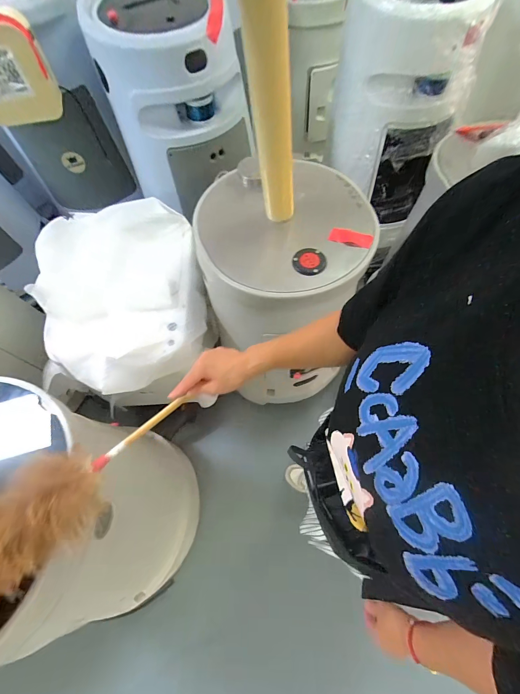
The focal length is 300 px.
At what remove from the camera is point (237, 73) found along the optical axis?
3.383 ft

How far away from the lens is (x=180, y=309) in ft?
3.070

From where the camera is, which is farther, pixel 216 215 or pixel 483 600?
pixel 216 215

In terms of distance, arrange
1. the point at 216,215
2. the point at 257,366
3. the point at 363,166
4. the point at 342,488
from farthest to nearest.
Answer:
1. the point at 363,166
2. the point at 216,215
3. the point at 257,366
4. the point at 342,488

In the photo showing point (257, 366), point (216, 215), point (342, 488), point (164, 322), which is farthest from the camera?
point (164, 322)

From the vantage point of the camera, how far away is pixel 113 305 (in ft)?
2.947

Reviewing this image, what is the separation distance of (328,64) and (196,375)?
1.859 meters

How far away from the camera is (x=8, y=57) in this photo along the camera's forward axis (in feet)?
2.897

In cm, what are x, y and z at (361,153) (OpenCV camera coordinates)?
(41.1, -78.0, 122.1)

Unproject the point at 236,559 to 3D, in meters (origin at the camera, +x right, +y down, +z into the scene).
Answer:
(-0.105, 0.933, 1.330)

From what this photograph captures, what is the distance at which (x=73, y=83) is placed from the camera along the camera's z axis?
1.249 metres

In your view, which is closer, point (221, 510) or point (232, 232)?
point (232, 232)

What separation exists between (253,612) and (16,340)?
145.6 centimetres

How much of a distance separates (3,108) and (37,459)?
1.257m

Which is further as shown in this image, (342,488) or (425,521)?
(342,488)

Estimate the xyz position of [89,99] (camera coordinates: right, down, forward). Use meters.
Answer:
(-0.710, -1.027, 1.258)

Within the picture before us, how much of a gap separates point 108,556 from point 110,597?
10.4 centimetres

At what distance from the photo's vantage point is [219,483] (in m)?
1.335

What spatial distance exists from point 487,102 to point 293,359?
153.1 cm

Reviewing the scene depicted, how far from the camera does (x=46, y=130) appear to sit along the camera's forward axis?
118.3 centimetres

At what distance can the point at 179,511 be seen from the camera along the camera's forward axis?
46.25 inches

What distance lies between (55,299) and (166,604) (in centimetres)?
126.5

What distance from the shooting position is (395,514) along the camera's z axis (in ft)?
0.755
